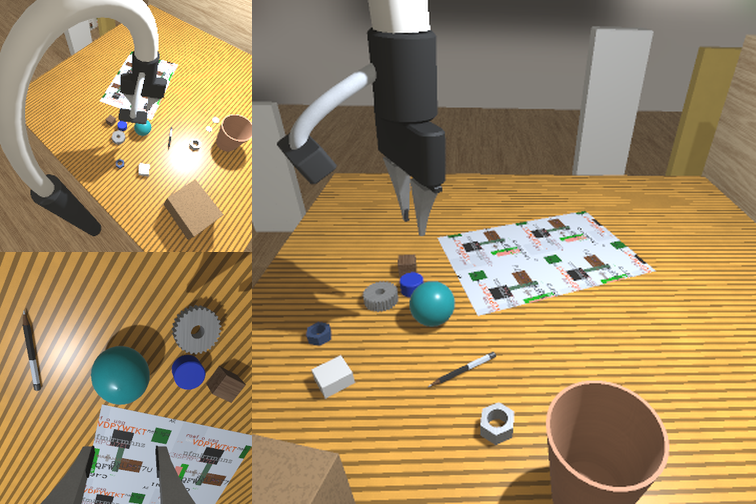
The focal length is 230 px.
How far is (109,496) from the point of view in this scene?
34.8 cm

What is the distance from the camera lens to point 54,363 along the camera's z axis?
0.253 meters

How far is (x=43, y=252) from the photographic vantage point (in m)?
0.206

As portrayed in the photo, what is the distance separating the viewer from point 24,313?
0.741 feet

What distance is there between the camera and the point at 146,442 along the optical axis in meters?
0.298

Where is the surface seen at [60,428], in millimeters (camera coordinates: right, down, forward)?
(-82, 64, 292)

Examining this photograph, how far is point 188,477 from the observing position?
0.325 metres

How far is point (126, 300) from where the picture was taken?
220 mm

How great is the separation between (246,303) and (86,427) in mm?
229

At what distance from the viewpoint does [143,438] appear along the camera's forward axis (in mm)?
295

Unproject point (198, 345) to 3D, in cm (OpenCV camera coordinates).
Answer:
(7.1, -3.2, 21.9)

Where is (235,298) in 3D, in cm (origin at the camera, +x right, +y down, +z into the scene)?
(10.7, -7.8, 21.4)

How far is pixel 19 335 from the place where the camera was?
24.1cm

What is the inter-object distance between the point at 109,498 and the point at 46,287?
30.6cm
